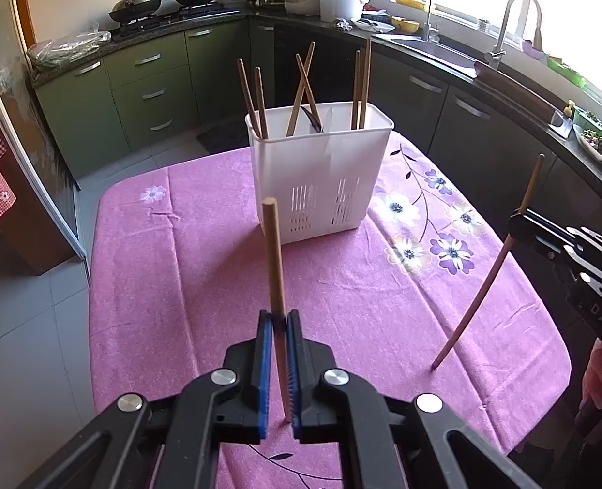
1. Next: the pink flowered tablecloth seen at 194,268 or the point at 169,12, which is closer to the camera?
pink flowered tablecloth seen at 194,268
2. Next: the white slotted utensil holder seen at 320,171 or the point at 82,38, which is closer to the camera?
white slotted utensil holder seen at 320,171
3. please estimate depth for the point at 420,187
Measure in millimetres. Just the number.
473
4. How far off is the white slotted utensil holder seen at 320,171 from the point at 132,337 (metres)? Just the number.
0.277
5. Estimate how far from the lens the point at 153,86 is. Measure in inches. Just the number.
54.5
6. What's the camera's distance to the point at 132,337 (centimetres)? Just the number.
28.7
